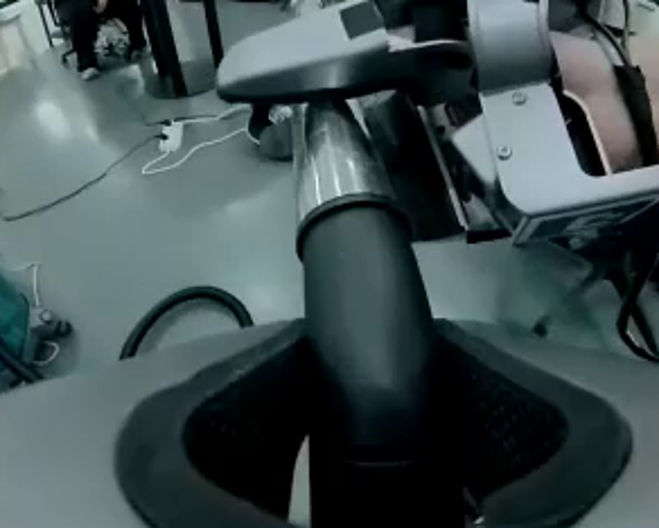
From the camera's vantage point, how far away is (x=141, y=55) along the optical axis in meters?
2.223

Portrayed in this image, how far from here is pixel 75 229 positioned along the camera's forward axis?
1236mm

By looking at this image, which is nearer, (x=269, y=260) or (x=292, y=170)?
(x=269, y=260)

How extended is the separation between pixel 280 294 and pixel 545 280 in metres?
0.846

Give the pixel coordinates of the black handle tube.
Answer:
(364, 285)

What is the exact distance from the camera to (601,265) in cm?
85.8

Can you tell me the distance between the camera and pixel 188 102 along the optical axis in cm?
173.9

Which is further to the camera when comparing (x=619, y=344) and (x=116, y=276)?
(x=116, y=276)

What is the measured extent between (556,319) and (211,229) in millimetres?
1183

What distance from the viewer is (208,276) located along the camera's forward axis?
1115 mm

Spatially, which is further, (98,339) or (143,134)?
(143,134)

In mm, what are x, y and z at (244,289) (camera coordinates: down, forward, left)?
(85, 1088, 261)

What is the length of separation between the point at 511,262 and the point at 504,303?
16.5 centimetres

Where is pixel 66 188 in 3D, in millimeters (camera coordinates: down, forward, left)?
(-266, 1365, 1206)

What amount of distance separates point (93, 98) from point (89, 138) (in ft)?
1.750

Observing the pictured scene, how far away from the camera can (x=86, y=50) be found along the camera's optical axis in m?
1.891

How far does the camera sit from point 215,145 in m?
1.498

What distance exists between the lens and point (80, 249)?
117.9cm
